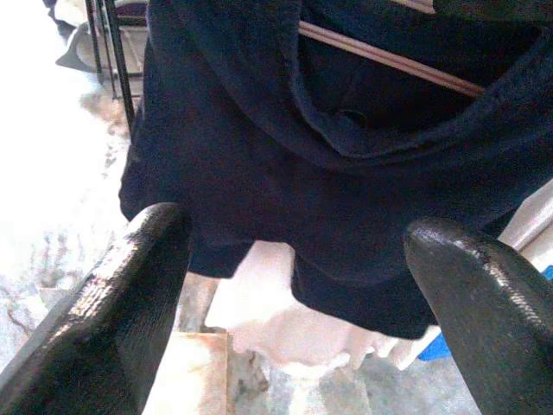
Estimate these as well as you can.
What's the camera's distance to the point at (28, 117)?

1089 mm.

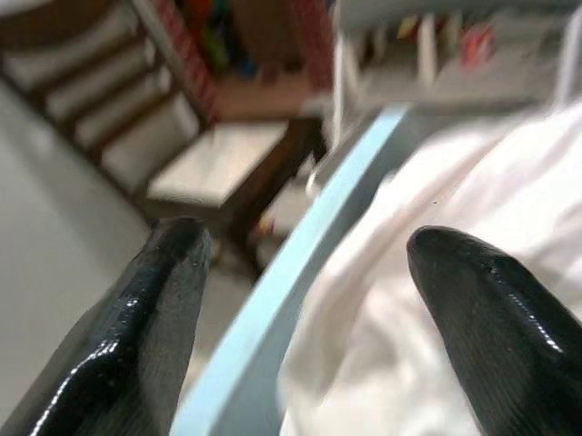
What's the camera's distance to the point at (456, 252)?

79 mm.

